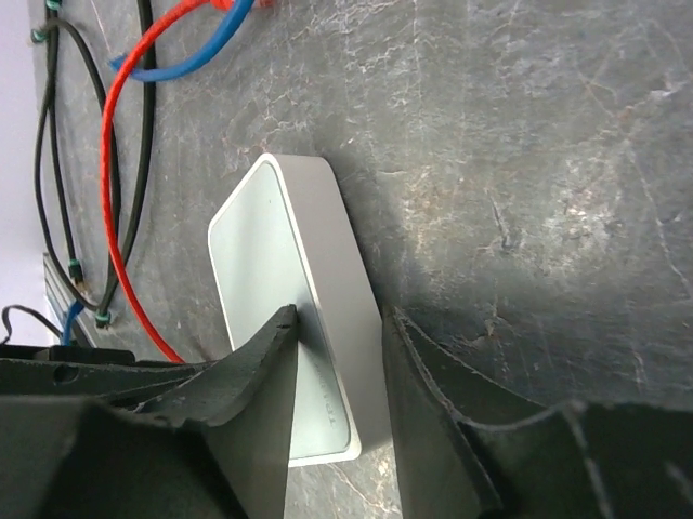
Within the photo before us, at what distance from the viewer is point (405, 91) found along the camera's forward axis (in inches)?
5.44

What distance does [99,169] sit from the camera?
0.43m

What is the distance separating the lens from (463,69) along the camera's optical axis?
122 millimetres

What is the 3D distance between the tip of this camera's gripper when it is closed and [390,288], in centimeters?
1.8

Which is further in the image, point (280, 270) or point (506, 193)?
point (280, 270)

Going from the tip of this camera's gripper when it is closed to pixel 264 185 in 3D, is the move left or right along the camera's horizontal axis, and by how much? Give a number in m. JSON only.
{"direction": "left", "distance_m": 0.027}

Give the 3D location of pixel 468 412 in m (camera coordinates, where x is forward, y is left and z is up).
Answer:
(0.068, -0.018, -0.022)

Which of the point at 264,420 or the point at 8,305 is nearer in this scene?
the point at 264,420

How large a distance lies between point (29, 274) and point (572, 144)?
89.4 cm

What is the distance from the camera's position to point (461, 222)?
128 millimetres

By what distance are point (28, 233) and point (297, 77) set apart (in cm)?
76.6

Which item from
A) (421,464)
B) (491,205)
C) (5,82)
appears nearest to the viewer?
(421,464)

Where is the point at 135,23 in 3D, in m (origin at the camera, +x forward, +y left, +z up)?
(0.309, 0.140, 0.158)

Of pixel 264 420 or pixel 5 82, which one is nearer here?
pixel 264 420

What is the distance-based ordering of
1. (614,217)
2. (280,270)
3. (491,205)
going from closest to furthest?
(614,217), (491,205), (280,270)

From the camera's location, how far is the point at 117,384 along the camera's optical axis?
19.9 cm

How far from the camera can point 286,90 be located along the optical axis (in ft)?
0.61

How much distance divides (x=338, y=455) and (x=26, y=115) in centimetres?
79.3

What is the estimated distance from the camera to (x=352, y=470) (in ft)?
0.59

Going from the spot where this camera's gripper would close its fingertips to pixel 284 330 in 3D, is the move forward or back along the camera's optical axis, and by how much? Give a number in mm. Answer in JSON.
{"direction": "back", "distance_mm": 30}

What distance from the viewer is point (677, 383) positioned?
93mm

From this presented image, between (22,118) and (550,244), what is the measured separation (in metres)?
0.83

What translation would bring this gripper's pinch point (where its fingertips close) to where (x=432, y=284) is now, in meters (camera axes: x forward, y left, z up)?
(-0.010, -0.027, 0.010)

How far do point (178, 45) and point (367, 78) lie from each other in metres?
0.16

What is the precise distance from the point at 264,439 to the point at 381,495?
0.10 metres

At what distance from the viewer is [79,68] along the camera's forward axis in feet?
1.45

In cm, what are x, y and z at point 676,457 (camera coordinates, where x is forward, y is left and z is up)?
(3.2, -2.3, -1.4)
